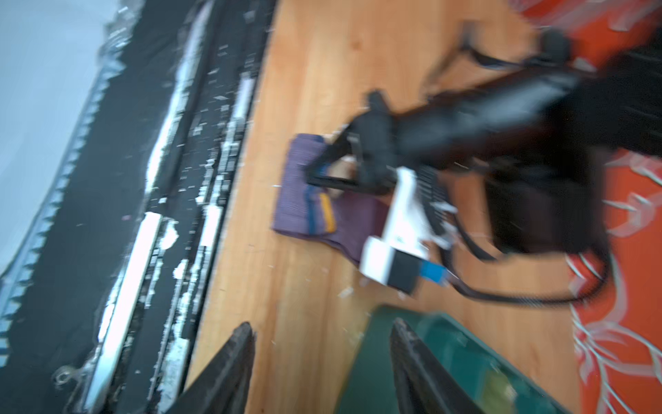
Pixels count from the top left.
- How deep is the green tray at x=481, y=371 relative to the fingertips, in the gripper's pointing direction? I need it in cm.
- ~8.3 centimetres
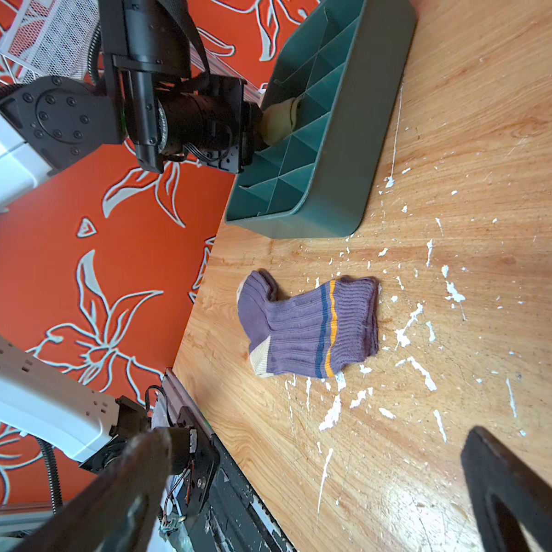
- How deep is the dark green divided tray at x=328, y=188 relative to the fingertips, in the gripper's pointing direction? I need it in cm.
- ~24.4 centimetres
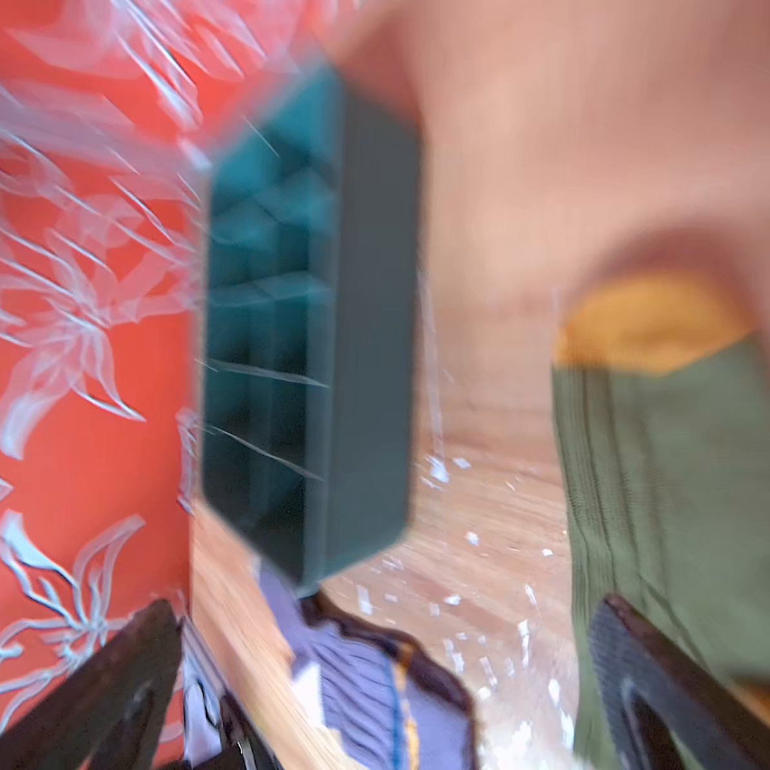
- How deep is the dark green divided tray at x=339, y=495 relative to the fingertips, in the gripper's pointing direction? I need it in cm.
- ~13.6 centimetres
